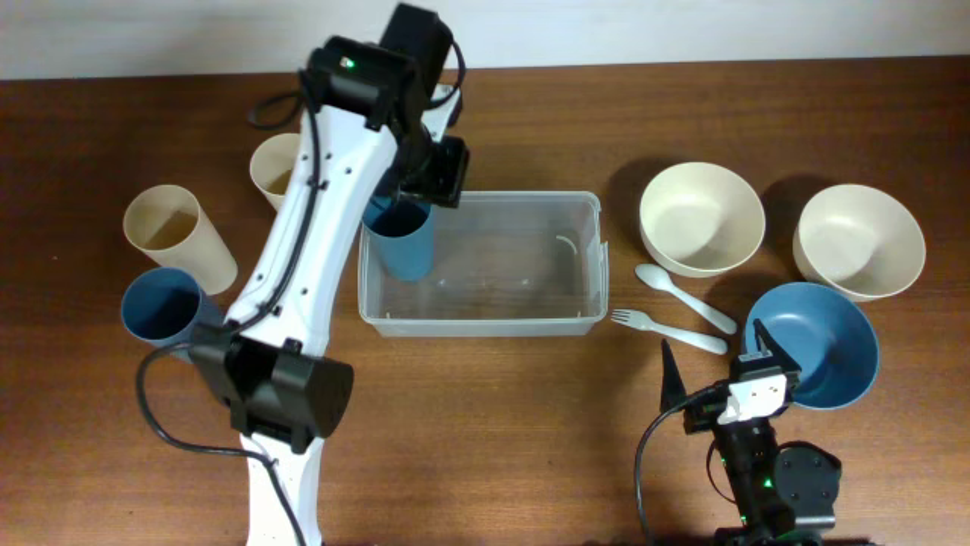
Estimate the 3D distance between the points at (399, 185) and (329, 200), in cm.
19.1
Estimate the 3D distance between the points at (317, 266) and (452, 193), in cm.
21.5
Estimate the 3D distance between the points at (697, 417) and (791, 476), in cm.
11.5
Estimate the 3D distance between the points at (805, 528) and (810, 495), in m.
0.029
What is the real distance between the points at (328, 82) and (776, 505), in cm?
52.3
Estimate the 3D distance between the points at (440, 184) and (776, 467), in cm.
40.0
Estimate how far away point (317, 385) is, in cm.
49.2
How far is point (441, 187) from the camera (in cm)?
67.6
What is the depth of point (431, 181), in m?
0.679
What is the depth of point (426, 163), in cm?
65.3
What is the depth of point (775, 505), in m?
0.619
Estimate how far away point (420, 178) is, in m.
0.668
